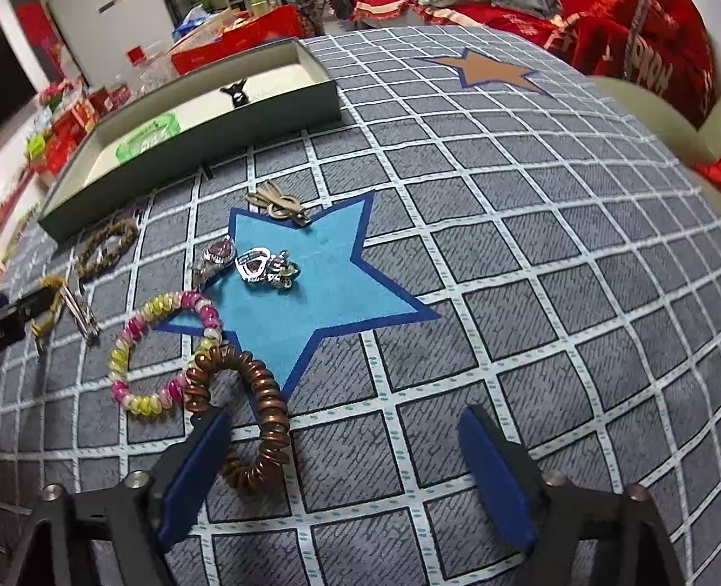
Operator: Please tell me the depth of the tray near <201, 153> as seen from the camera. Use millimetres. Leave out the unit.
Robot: 222
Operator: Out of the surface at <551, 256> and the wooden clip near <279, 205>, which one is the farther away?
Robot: wooden clip near <279, 205>
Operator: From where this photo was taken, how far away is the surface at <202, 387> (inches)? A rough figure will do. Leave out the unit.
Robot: 5
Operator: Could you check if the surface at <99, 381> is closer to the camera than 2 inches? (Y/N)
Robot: N
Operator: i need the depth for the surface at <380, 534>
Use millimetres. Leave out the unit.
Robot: 96
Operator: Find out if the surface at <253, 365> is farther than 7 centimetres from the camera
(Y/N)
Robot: Y
